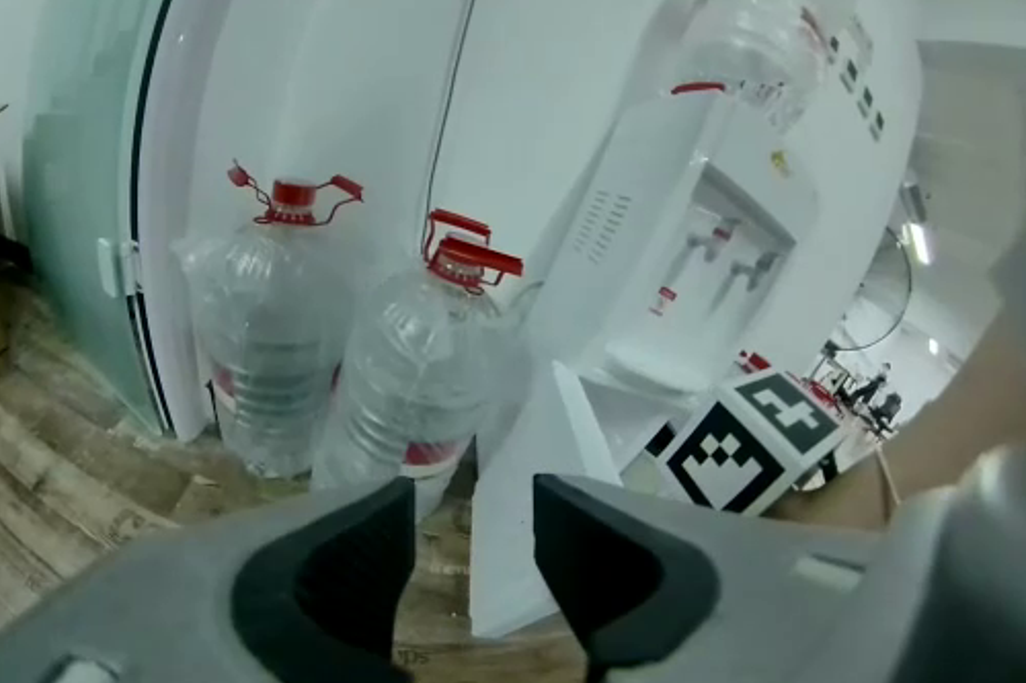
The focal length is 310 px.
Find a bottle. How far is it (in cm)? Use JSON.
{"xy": [419, 378], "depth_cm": 38.6}
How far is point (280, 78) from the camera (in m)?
0.41
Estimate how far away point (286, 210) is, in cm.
38.4
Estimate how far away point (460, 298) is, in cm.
41.2
